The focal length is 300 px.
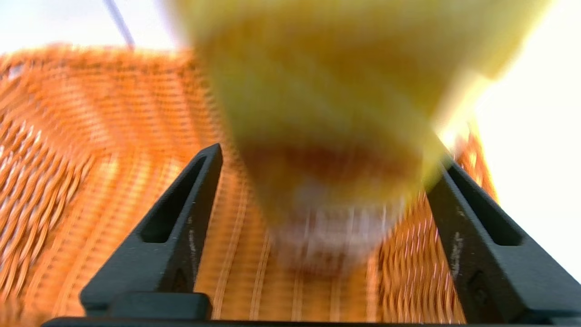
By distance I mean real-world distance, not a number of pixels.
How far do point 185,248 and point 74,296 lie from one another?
0.482 feet

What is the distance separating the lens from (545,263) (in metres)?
0.076

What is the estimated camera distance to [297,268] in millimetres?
194

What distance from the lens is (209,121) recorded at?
21.7 centimetres

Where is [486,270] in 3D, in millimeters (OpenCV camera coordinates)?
(53, 28, 81)

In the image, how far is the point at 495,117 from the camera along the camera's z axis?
24.8 centimetres

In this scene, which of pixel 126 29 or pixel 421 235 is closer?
pixel 421 235

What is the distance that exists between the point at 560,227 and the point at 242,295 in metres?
0.256

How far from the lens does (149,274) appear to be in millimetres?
72

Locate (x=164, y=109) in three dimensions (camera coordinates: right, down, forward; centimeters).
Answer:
(-9.3, -4.2, 21.4)

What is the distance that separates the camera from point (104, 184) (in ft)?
0.734

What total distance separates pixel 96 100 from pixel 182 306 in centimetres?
20.4

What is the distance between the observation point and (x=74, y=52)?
0.625 feet

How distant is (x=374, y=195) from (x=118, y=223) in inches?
7.50

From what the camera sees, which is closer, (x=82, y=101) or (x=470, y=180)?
(x=470, y=180)

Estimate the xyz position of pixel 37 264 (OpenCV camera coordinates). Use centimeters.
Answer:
(-16.2, 6.2, 18.7)

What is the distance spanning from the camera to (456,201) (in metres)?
0.097

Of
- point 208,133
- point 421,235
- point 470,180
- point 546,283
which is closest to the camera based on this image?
point 546,283

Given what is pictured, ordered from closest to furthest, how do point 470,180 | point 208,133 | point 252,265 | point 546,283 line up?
1. point 546,283
2. point 470,180
3. point 252,265
4. point 208,133

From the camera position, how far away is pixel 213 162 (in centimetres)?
11.9

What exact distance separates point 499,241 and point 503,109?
0.201m

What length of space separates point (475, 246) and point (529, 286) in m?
0.018

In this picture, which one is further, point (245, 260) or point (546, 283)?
point (245, 260)
